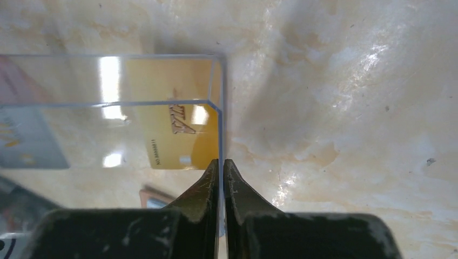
How far the fingers are from the pale whitish credit card at pixel (31, 150)? Roughly is fine. -> 161 mm
